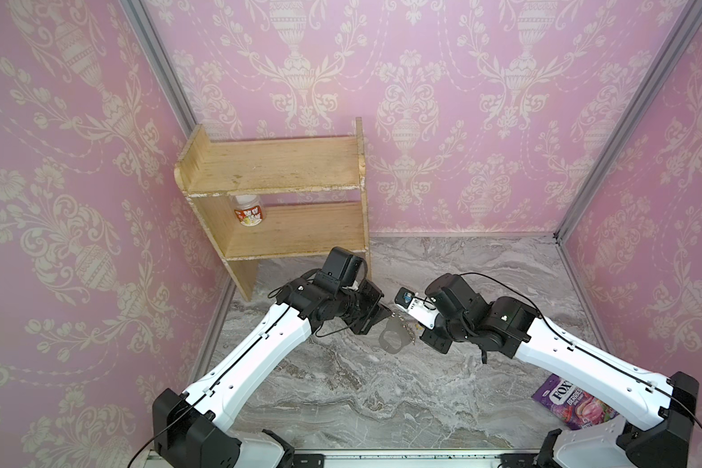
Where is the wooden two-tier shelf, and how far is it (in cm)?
(285, 197), 115.7 cm
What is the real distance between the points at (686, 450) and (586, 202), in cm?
91.5
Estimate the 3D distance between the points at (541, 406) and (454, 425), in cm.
22.8
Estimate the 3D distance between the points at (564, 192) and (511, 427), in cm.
78.1
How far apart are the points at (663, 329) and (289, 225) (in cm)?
101.9
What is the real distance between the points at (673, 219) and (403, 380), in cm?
77.5
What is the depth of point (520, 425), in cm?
81.4
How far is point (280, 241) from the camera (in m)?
0.933
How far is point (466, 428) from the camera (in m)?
0.808
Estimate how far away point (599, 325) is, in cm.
104.7
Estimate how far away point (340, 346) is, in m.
0.949
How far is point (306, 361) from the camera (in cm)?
92.2
